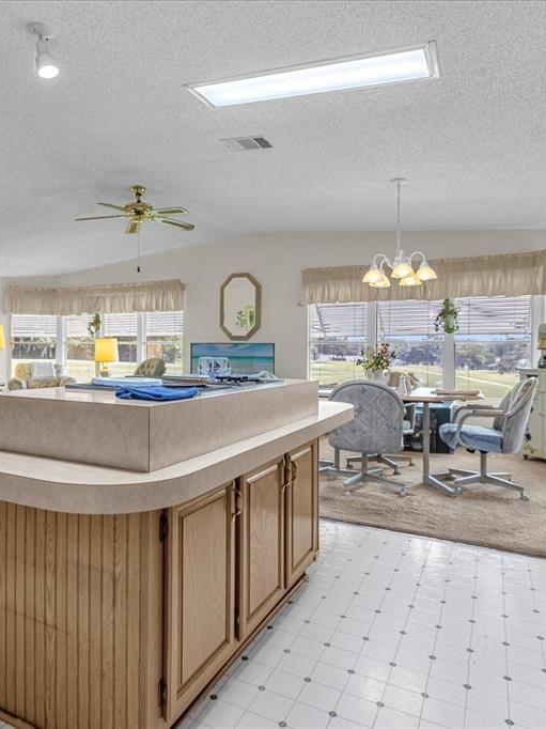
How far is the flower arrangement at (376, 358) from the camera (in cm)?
525.2
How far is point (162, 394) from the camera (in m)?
1.520
